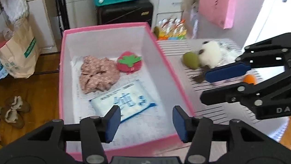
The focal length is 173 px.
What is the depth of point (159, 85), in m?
0.389
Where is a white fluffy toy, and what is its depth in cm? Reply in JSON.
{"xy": [210, 54], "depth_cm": 45.8}
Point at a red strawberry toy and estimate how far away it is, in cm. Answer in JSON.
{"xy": [129, 65], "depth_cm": 42.4}
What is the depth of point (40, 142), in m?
0.064
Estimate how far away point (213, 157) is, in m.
0.309
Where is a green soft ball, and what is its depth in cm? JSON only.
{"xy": [191, 60], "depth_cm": 47.2}
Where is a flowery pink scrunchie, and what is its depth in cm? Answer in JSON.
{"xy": [97, 75], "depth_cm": 37.9}
